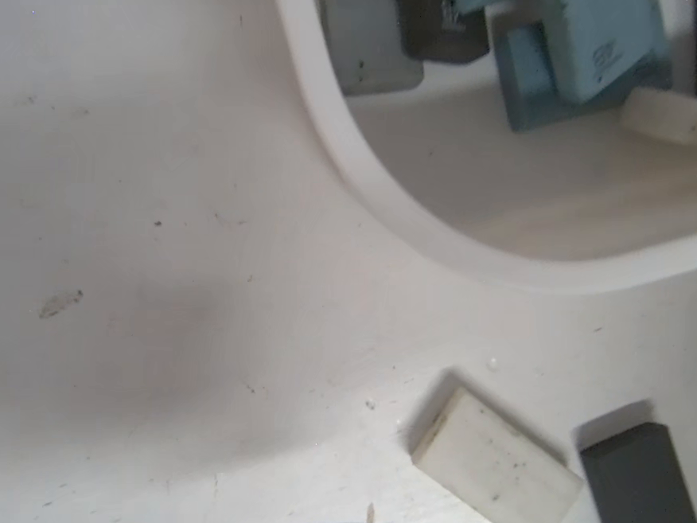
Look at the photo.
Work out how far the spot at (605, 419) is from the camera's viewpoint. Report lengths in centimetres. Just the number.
16.3
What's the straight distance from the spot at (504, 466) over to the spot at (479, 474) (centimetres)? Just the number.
0.7
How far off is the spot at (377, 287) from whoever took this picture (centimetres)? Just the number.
15.7
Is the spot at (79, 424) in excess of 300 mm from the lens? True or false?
False
